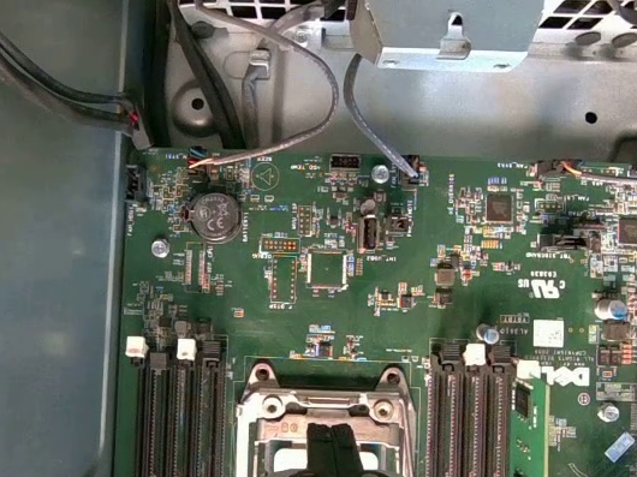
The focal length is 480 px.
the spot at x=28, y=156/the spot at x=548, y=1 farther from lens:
spot at x=548, y=1
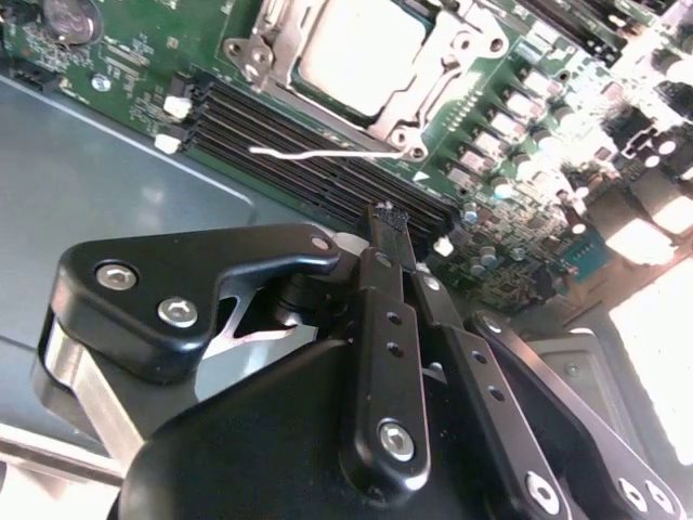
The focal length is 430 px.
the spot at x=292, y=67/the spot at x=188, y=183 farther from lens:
spot at x=188, y=183
